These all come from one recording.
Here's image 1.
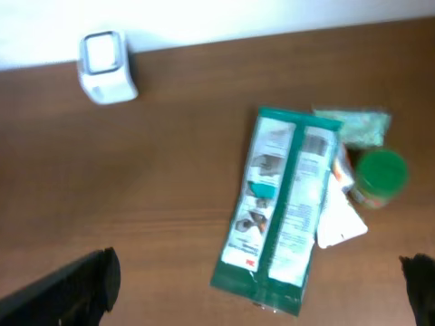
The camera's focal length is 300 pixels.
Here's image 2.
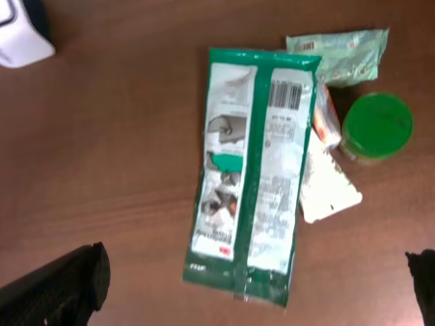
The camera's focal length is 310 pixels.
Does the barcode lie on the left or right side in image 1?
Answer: right
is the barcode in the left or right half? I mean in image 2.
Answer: right
